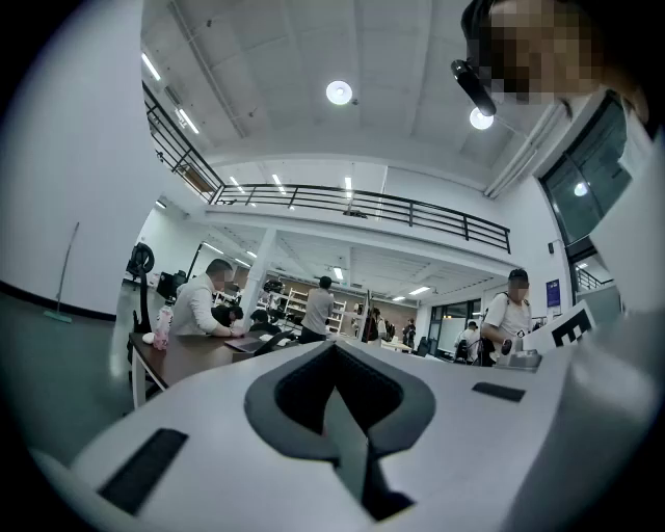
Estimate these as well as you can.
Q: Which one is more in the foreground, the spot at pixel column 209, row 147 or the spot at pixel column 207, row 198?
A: spot at pixel column 207, row 198
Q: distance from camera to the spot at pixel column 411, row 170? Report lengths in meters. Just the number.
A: 3.48
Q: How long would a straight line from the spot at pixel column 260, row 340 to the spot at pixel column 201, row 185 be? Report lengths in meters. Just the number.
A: 4.44
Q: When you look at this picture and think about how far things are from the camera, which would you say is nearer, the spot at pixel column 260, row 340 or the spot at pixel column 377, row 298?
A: spot at pixel column 260, row 340
